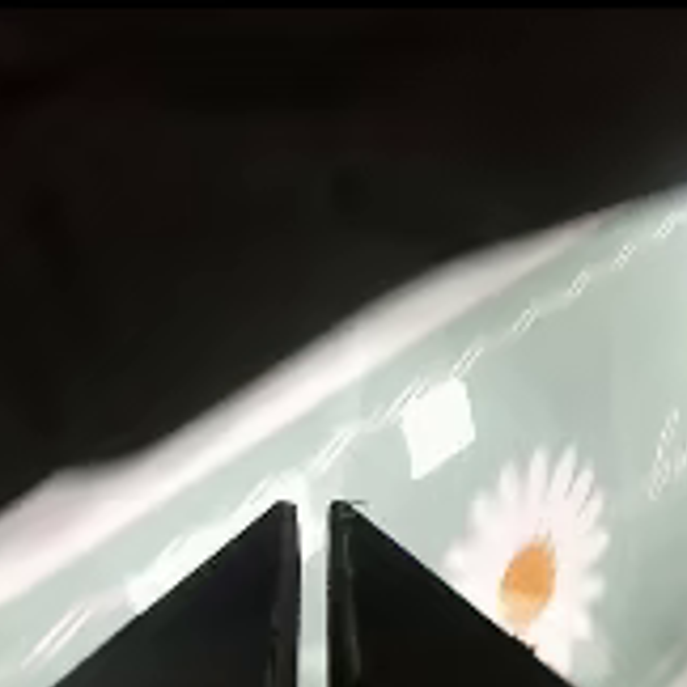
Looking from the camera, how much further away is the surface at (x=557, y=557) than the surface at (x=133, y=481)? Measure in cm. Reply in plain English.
Around 16.0 cm, I think.
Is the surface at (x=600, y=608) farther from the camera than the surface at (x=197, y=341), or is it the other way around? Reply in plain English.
The surface at (x=600, y=608) is deeper.
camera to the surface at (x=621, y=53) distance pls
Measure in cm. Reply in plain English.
Estimated at 41.2 cm.
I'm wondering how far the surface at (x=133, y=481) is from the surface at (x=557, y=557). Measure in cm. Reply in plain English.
I get 23.0 cm.
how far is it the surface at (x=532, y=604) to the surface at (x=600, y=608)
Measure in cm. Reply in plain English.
It's about 5.9 cm.
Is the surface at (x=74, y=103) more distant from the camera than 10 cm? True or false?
true
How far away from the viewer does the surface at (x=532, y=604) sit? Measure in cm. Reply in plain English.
The surface at (x=532, y=604) sits about 44.5 cm away.
